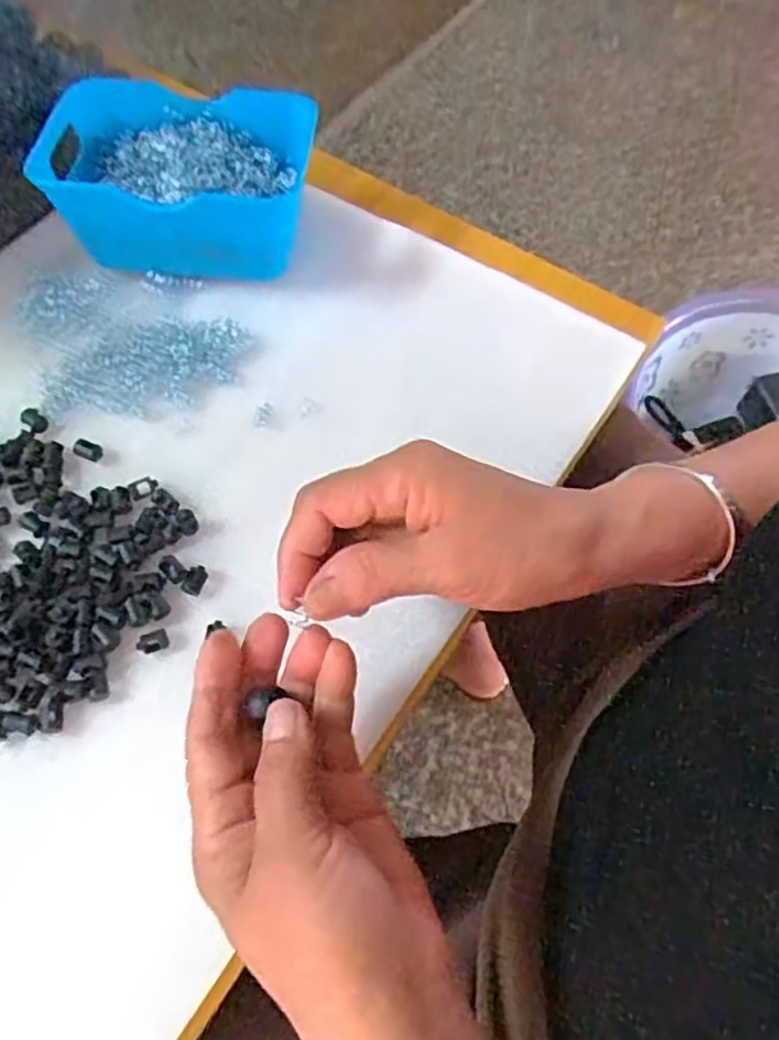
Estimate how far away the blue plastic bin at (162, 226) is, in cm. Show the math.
Edge pixels: (24, 174), (306, 174)
Physical size ≈ 17.2 cm
Size in pixels = 306 - 24 = 282 px
Focal length ≈ 720 px
Distance from the camera = focal length * physical size / size in pixels = 720 * 17.2 / 282 = 43.9 cm
